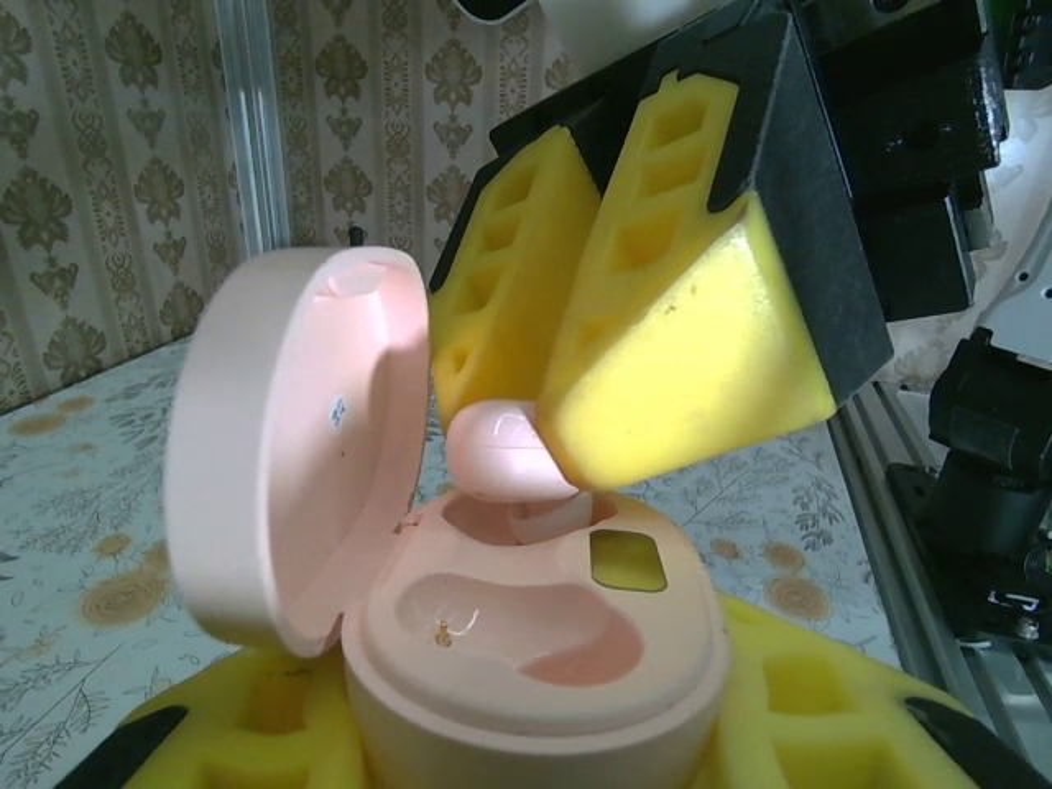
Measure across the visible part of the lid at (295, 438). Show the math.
Actual size ≈ 3.5 cm
Opposite edges: (264, 644), (325, 250)
Size in pixels = √((325 - 264)² + (644 - 250)²) = 399 px
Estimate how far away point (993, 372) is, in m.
0.383
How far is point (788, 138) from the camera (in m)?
0.083
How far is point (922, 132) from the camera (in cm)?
10.9
